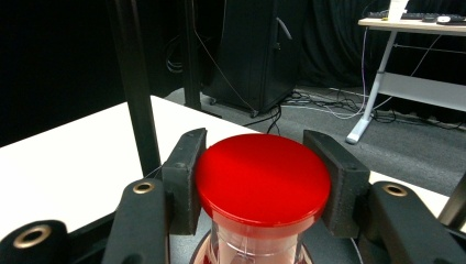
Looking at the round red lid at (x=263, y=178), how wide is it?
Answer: Somewhere near 4.1 centimeters.
